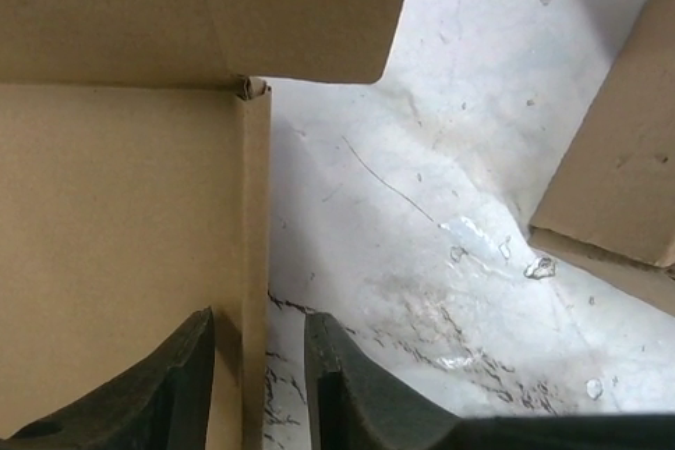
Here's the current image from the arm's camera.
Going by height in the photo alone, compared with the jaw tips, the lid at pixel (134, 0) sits higher.
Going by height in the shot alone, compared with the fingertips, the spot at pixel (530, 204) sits higher.
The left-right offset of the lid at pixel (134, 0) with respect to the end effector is 16mm left.
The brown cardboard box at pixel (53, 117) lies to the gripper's left.
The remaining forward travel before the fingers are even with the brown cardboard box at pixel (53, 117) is 39mm.
